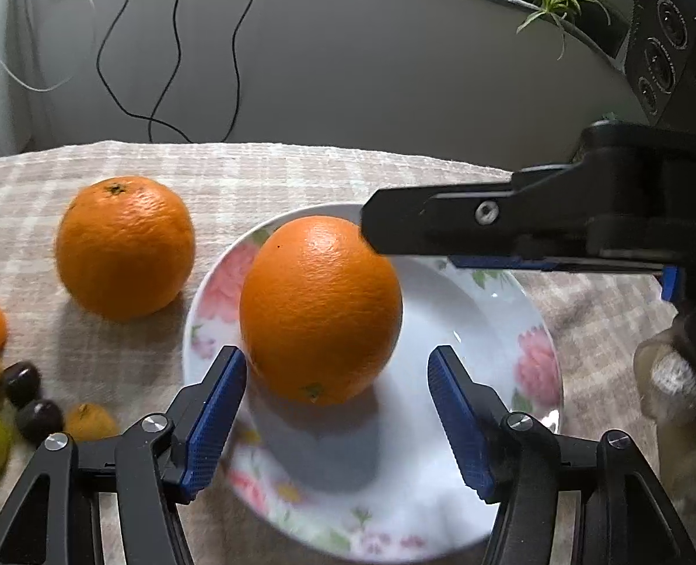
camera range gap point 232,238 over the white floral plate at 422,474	2.8 inches
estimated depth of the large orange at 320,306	4.6 inches
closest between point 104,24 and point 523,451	Point 523,451
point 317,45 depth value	17.7 inches
